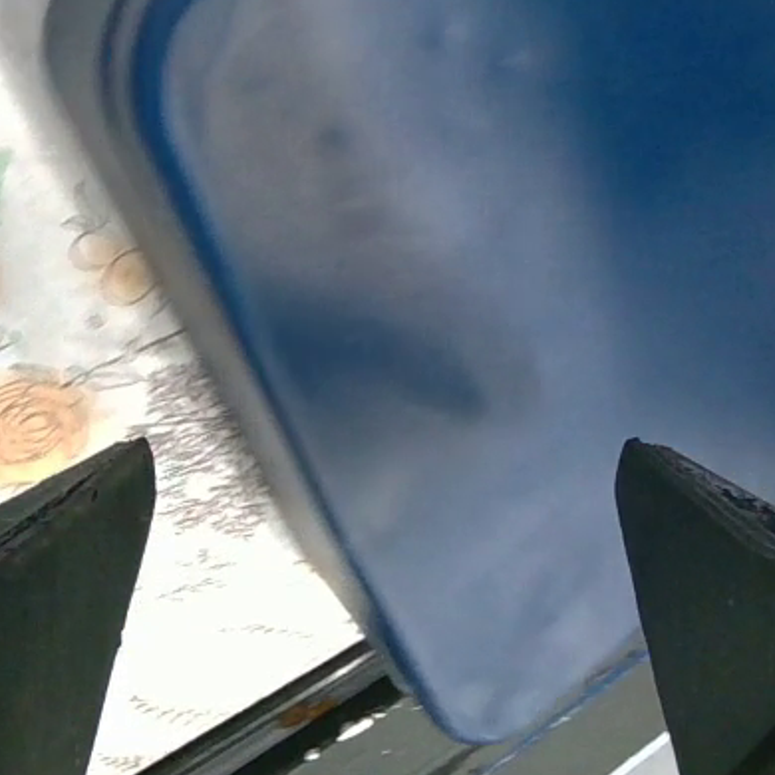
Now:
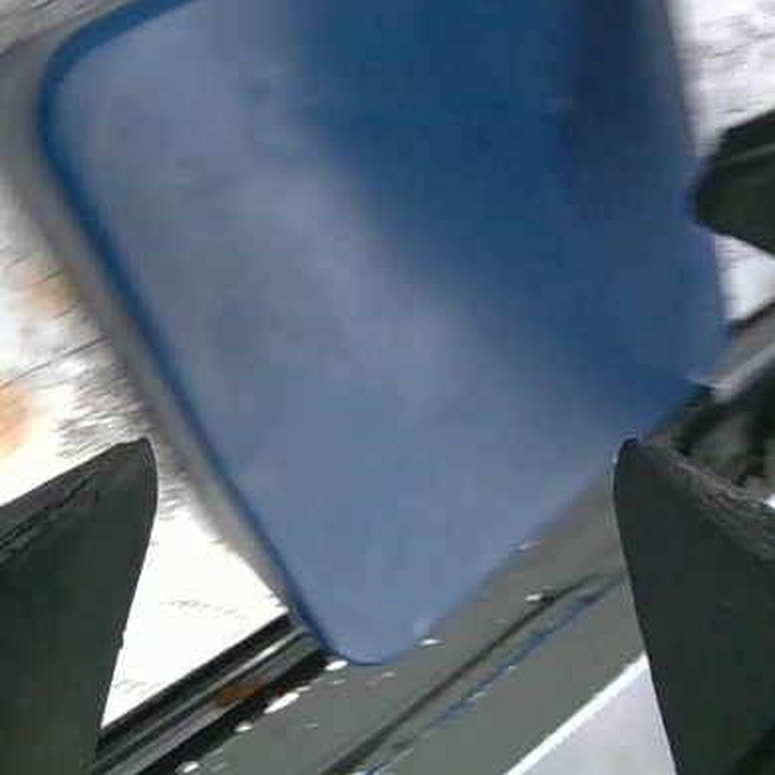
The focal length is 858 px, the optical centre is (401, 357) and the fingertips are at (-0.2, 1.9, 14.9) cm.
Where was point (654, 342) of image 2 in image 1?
out of view
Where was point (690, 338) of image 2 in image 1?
out of view
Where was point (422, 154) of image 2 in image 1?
[621, 130]
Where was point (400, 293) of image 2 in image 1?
[557, 292]
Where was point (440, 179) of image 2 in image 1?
[637, 163]
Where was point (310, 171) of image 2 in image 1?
[485, 151]
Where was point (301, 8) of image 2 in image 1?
out of view
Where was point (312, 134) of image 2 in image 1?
[493, 101]
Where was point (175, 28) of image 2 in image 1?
out of view
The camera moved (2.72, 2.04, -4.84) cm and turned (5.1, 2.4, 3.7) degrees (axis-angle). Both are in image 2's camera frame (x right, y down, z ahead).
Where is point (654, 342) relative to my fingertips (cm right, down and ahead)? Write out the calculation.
Match in image 1: out of view, so can't triangulate
Depth by eye ≈ 27.9 cm
Right of the camera = (x - centre x) · depth / focal length = (654 - 401) · 27.9 / 858 = 8.2 cm
Down from the camera = (y - centre y) · depth / focal length = (342 - 357) · 27.9 / 858 = -0.5 cm
Offset = (right, down, depth) - fingertips = (8.2, -0.5, 27.9) - (-0.2, 1.9, 14.9) = (8.4, -2.4, 13.0) cm
Between the fingers? no
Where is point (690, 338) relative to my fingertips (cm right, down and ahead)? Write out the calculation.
Match in image 1: out of view, so can't triangulate
Depth by eye ≈ 28.9 cm
Right of the camera = (x - centre x) · depth / focal length = (690 - 401) · 28.9 / 858 = 9.7 cm
Down from the camera = (y - centre y) · depth / focal length = (338 - 357) · 28.9 / 858 = -0.6 cm
Offset = (right, down, depth) - fingertips = (9.7, -0.6, 28.9) - (-0.2, 1.9, 14.9) = (9.9, -2.5, 14.0) cm
Between the fingers? no
